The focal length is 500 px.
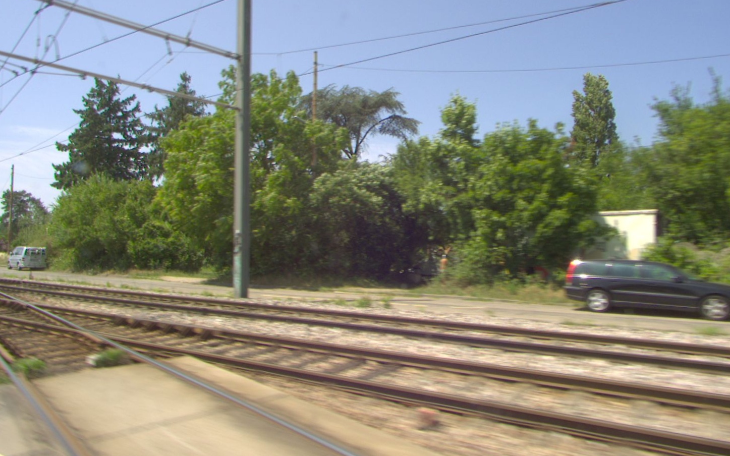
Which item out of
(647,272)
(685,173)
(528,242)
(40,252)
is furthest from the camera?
(40,252)

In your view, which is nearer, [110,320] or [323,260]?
[110,320]

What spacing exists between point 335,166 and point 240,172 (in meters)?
9.76

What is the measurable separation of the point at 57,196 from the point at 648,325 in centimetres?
4090

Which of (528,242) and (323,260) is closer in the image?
(528,242)

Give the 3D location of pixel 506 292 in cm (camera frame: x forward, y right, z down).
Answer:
(1800, 525, 227)

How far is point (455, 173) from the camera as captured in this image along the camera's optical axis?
21676 mm

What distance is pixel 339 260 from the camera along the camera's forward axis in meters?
24.4

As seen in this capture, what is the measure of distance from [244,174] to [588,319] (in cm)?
1113

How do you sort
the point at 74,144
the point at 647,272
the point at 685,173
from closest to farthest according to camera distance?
the point at 647,272 < the point at 685,173 < the point at 74,144

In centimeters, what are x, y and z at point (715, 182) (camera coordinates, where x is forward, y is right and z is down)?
(1683, 1226, -152)

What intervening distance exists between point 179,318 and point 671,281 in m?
12.2

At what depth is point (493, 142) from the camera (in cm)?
1947

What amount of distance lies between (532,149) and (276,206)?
1112 centimetres

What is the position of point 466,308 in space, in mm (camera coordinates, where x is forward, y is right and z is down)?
(14097, 2947, 2249)

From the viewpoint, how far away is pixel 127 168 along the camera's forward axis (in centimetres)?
5997

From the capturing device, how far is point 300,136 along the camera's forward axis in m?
28.4

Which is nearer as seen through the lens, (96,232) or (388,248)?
(388,248)

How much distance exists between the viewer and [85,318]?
12.2 m

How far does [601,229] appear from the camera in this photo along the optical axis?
1735cm

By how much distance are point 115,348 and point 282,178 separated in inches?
578

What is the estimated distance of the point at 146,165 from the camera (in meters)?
63.8

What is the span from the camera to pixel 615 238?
18281 mm
